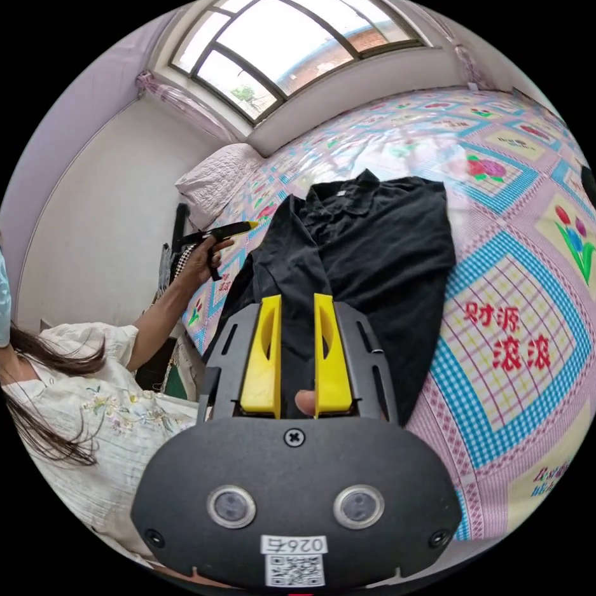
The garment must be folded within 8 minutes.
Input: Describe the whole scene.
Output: A black collared shirt is spread out on a bed covered with a colorful patterned sheet, below a window. A person with long hair in a light embroidered top is at the left, holding a dark tool with a yellow tip near the shirt. A dark gripper with yellow fingers fills the lower part of the view.
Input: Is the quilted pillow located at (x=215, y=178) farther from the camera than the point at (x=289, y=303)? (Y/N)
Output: Y.
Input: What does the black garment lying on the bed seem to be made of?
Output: It seems to be made of woven fabric.
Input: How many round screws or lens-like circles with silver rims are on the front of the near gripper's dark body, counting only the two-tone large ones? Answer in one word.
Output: Two
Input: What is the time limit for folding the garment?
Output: 8 minutes
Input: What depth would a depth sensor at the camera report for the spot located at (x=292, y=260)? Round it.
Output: About 17 in.
